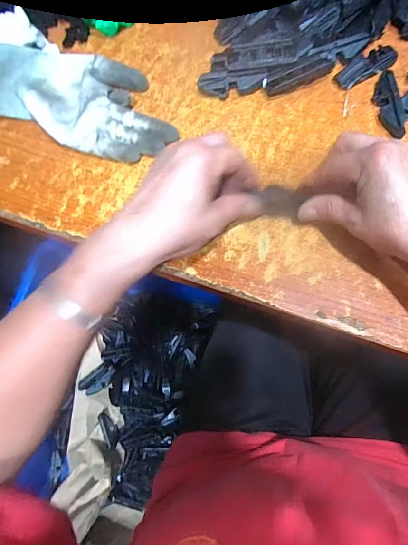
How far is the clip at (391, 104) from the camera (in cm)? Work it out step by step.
Opposite edges: (381, 72), (400, 139)
Actual size ≈ 6.9 cm
Size in the image = sqrt((400 - 381)^2 + (139 - 72)^2) = 70 px
Focal length ≈ 340 px
Depth = focal length * actual size / size in the image = 340 * 6.9 / 70 = 33.5 cm
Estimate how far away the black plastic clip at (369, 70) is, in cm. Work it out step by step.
Opposite edges: (335, 82), (395, 51)
Actual size ≈ 7.1 cm
Size in the image = sqrt((395 - 335)^2 + (82 - 51)^2) = 68 px
Depth = focal length * actual size / size in the image = 340 * 7.1 / 68 = 35.5 cm
